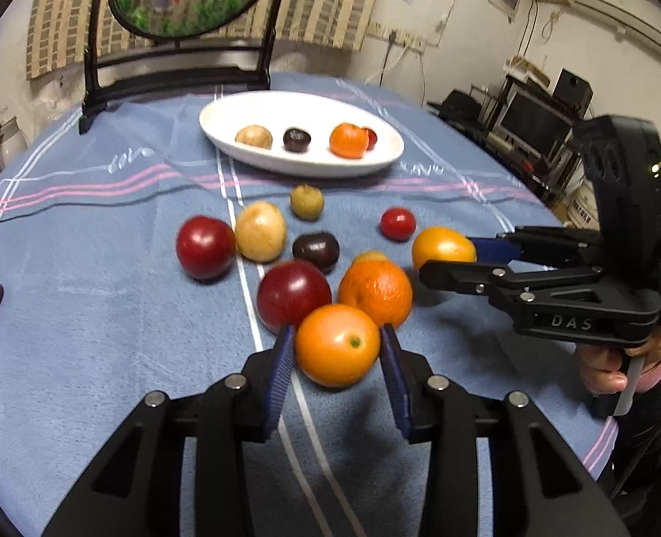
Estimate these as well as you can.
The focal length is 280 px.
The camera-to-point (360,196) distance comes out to 10.2 inches.
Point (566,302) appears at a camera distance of 3.3 inches.
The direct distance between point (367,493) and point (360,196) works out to 9.4 inches.
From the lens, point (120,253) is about 6.1 inches away.
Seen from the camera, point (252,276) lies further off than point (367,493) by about 3.0 inches.
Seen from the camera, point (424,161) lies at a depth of 14.1 inches.
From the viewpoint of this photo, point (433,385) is 2.9 inches away.
